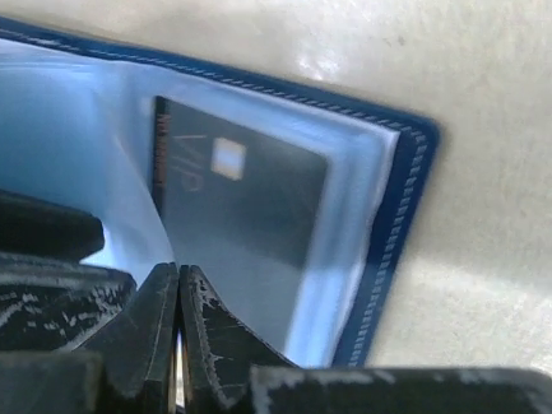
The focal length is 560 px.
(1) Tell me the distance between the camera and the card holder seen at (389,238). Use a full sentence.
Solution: The depth of the card holder seen at (389,238) is 15.5 centimetres.
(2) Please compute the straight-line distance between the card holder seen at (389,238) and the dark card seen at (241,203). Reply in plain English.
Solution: Straight-line distance, the card holder seen at (389,238) to the dark card seen at (241,203): 4.2 centimetres.
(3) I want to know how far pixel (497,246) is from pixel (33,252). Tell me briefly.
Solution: Straight-line distance, pixel (497,246) to pixel (33,252): 13.2 centimetres.
